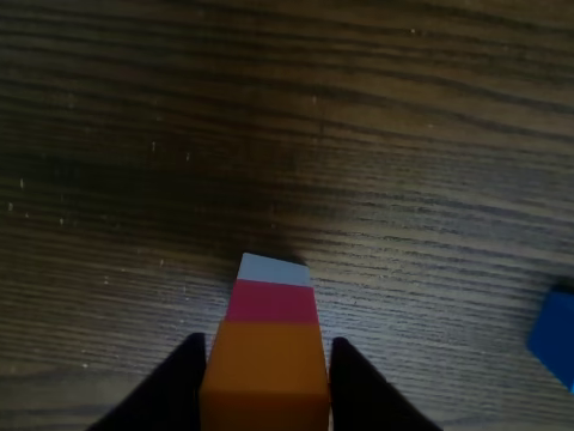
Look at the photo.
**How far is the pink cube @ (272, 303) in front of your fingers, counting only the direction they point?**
1.6 cm

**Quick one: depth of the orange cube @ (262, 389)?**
7.6 cm

